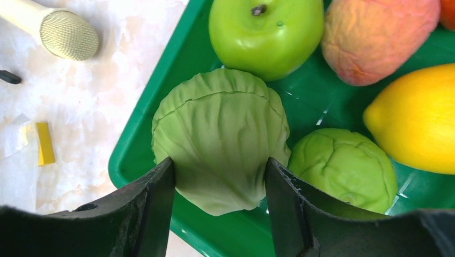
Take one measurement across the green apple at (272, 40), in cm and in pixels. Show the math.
Real size ≈ 7.0 cm
Edge pixels: (211, 40), (320, 40)
Size in pixels = 320 - 211 = 109 px
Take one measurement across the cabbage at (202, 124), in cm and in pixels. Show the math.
Real size ≈ 7.3 cm
Edge pixels: (164, 98), (264, 167)
Size in pixels = √((264 - 164)² + (167 - 98)²) = 121 px
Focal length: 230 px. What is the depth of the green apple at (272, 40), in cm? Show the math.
Depth = focal length × real size / size in pixels = 230 × 7.0 / 109 = 14.8 cm
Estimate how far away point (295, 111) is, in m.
0.201
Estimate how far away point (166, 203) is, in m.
0.114
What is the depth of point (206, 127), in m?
0.122
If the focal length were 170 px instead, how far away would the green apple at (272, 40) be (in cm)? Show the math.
Depth = focal length × real size / size in pixels = 170 × 7.0 / 109 = 10.9 cm
